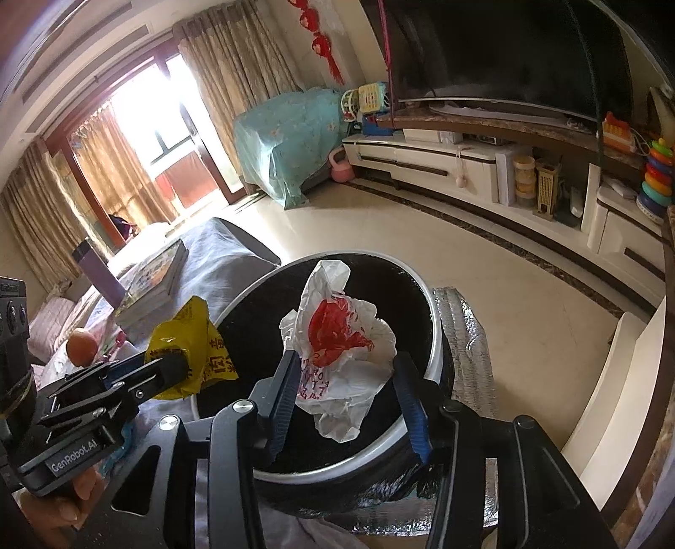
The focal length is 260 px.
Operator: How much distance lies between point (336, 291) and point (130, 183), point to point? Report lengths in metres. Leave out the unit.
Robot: 3.7
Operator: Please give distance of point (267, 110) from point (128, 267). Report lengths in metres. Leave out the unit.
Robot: 1.4
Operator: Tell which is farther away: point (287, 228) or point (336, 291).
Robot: point (287, 228)
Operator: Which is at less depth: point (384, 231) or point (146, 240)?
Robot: point (384, 231)
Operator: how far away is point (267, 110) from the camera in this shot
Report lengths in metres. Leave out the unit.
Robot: 1.5
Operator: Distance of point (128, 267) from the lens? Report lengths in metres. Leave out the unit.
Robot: 1.1
